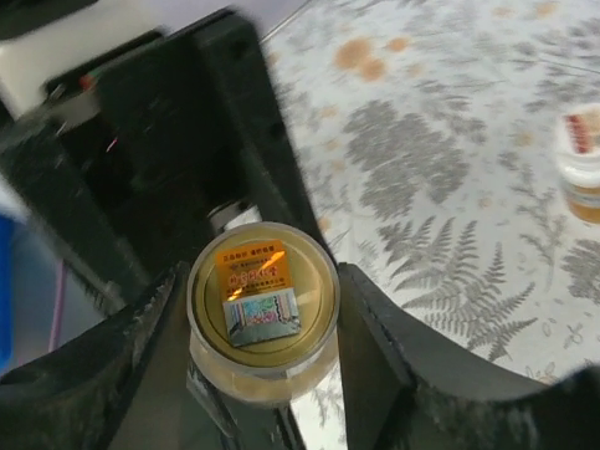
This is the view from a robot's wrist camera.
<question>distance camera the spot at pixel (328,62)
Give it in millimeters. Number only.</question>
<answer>636</answer>
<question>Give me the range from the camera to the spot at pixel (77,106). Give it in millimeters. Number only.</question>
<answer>182</answer>
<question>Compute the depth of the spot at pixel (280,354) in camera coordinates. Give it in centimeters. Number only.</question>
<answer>13.1</answer>
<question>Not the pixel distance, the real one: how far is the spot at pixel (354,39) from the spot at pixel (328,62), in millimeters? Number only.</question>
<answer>40</answer>
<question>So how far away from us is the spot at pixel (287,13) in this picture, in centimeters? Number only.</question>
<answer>71.7</answer>
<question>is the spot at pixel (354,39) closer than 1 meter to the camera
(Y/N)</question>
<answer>Y</answer>
